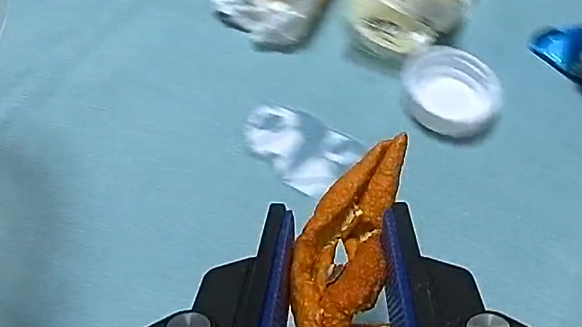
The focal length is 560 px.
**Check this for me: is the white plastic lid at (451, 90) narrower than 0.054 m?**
yes

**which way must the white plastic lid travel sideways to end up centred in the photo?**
left

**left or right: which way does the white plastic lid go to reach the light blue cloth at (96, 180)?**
left

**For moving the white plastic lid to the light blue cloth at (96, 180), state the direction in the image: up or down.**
down

